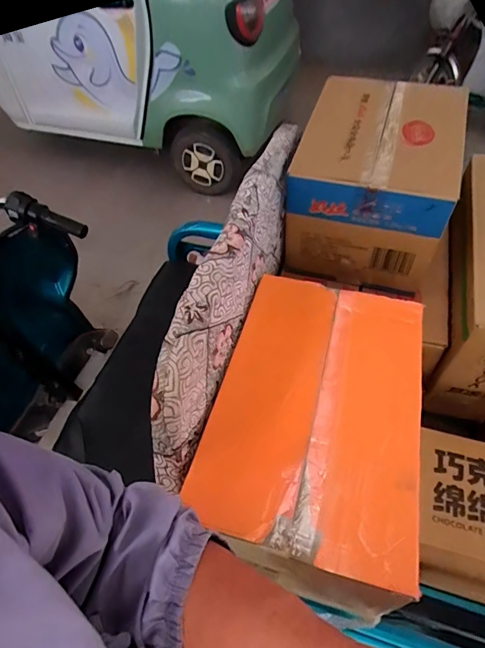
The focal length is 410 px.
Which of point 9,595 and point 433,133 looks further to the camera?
point 433,133

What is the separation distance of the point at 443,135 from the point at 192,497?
26.77 inches

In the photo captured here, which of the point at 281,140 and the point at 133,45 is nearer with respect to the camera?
the point at 281,140

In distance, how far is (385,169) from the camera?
670 mm

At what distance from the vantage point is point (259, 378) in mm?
561

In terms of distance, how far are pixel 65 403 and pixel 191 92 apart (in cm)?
186.4

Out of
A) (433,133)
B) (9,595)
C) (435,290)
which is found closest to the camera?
(9,595)

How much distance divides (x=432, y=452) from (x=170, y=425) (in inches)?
17.75

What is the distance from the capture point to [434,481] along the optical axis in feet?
2.084

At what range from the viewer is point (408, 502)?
0.452 meters

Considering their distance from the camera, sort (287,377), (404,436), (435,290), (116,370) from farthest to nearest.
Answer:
(116,370)
(435,290)
(287,377)
(404,436)

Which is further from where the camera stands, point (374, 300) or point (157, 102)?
point (157, 102)

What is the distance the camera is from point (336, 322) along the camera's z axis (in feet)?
1.974

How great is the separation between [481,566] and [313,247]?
1.824ft

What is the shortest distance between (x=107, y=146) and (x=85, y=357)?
1494 millimetres

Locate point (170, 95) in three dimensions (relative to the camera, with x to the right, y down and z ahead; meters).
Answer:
(-0.388, -1.221, 2.210)

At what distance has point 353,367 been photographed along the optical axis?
0.565 metres

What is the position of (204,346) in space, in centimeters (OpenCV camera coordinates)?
(-4.4, 2.6, 48.0)

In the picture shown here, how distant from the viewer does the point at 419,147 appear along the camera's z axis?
0.679 metres

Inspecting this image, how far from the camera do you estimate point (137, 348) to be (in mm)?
1053

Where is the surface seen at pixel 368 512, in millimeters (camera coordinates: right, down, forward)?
(141, 211, 461)

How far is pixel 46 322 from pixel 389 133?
109.8cm

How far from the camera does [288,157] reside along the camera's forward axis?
27.31 inches
